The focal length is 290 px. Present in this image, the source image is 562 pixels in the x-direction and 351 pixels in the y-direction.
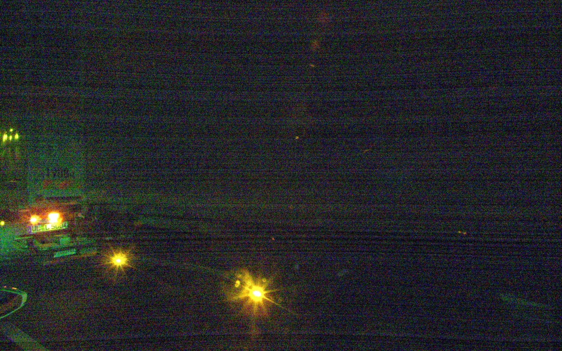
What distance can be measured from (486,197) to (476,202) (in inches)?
2.0

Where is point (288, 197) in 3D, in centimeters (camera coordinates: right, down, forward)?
(4, 10, 174)

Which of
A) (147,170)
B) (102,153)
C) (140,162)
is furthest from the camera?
(102,153)

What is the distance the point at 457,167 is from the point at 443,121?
0.24 metres

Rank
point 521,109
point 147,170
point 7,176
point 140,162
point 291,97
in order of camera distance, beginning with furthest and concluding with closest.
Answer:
1. point 7,176
2. point 140,162
3. point 147,170
4. point 291,97
5. point 521,109

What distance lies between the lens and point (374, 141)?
4.92ft

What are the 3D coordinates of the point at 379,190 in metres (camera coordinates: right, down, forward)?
(0.51, 0.05, 1.49)

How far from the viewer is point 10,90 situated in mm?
4395

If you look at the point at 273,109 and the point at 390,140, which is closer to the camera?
the point at 390,140

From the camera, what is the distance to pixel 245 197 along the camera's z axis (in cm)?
208

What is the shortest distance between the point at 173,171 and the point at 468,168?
6.62 feet

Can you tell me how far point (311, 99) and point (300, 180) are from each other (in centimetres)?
49

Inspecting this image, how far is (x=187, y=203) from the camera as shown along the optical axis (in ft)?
7.26

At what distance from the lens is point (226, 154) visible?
2.05 meters

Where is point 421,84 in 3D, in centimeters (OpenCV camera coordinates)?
(68, -45, 139)

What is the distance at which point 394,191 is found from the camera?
1.45m

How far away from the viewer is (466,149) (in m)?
1.28

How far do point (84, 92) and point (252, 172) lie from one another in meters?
2.40

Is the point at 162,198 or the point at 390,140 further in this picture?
the point at 162,198

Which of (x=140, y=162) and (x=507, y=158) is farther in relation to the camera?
(x=140, y=162)

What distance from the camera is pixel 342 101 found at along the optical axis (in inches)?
62.6

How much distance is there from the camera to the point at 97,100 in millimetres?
3056

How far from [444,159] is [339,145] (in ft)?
1.85
